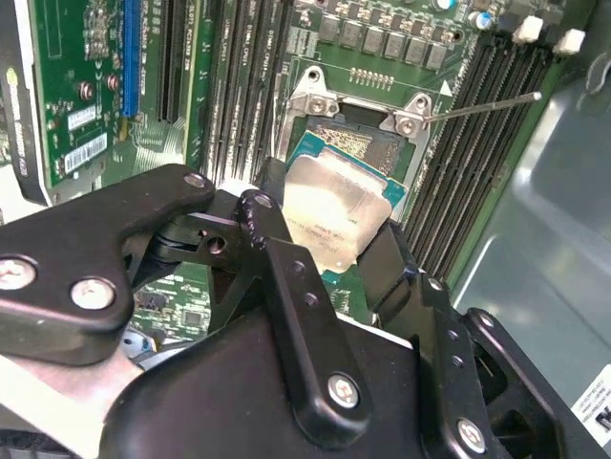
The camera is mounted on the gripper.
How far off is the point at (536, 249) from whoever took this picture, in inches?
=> 7.3 inches.
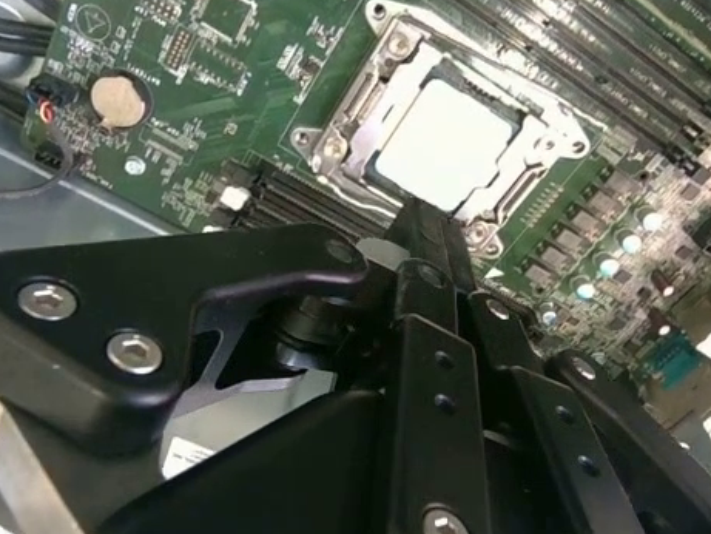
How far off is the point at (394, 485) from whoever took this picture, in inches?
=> 2.6 inches.
